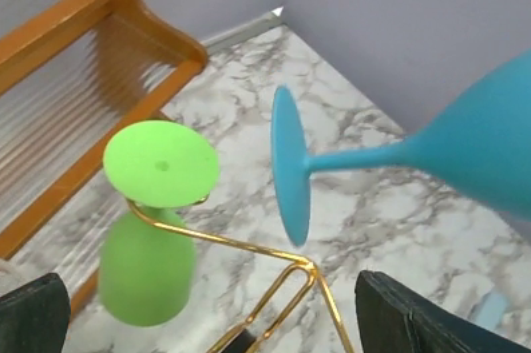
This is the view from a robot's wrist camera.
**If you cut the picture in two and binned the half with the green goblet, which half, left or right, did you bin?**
Left.

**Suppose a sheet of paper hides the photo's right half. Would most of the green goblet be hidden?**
No.

